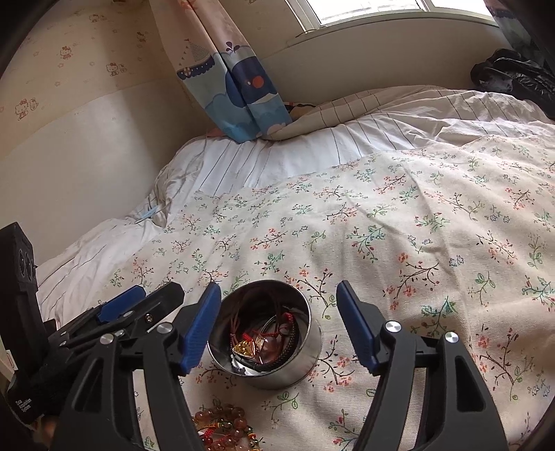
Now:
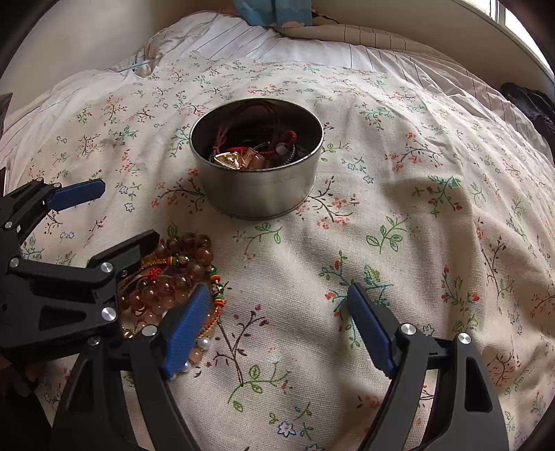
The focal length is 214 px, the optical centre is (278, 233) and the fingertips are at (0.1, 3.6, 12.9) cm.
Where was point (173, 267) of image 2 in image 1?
[220, 429]
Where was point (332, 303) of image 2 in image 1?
[339, 446]
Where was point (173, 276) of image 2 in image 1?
[222, 435]
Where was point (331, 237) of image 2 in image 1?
[336, 398]
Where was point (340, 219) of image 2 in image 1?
[343, 379]
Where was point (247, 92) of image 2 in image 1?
[250, 249]
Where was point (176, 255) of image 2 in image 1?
[221, 421]
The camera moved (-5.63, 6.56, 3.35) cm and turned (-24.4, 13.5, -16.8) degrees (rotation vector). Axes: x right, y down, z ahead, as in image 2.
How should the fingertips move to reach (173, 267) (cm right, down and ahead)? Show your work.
Match in image 1: (220, 429)
Lens distortion: too large to triangulate
Estimated depth ~ 12.5 cm
Right of the camera ~ -6.8 cm
Down from the camera ~ 2.3 cm
Offset = (right, down, depth) - fingertips = (-6.8, 2.3, 12.5) - (0.1, 3.6, 12.9) = (-6.9, -1.3, -0.4) cm
Between the fingers? no
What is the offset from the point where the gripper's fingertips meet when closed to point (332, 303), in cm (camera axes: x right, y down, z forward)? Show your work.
Match in image 1: (339, 446)
Lens distortion: large, but it has little effect on this depth
Without the rotation = (339, 446) rotated by (24.4, -13.5, 16.8) degrees = (242, 312)
Parallax in x = 242 - 332 = -90 px
Pixels from centre = 242 - 278 = -36 px
Depth = (focal length * move right - pixels from centre * move ahead) / parallax = (214 * (-5.63) - (-36) * 3.35) / (-90) = (-1204.82 - (-120.6)) / (-90) = -1084.22 / (-90) = 12.0 cm
Right of the camera ~ 3.2 cm
Down from the camera ~ 4.2 cm
Offset = (right, down, depth) - fingertips = (3.2, 4.2, 12.0) - (0.1, 3.6, 12.9) = (3.1, 0.6, -0.9) cm
Between the fingers? maybe
